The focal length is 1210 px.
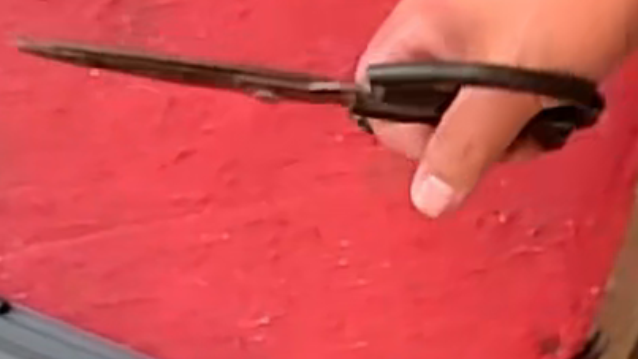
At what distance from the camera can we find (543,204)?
1.974 feet

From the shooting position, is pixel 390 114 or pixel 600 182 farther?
pixel 600 182

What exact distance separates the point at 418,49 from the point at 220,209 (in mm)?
172

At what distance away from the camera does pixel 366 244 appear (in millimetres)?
606

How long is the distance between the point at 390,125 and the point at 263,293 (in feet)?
0.458

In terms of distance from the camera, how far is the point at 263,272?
60.5cm

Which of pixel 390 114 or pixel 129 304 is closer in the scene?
pixel 390 114

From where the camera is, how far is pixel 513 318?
59.2 centimetres

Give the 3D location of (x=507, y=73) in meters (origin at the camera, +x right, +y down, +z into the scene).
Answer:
(0.068, -0.038, 0.436)

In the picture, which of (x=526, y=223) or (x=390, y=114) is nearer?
(x=390, y=114)

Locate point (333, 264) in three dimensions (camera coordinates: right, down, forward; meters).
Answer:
(0.007, 0.043, 0.605)

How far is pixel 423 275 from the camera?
0.601 m

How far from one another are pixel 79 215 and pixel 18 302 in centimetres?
5.3

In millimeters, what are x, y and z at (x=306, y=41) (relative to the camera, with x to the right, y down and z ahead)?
(-7, -73, 642)

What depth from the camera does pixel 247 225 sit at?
61.3 cm

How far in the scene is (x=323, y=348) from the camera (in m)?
0.594

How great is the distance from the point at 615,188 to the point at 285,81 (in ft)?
0.674

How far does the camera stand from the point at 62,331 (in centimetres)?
60.1

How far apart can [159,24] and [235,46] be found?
0.138 ft

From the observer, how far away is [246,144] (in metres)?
0.621
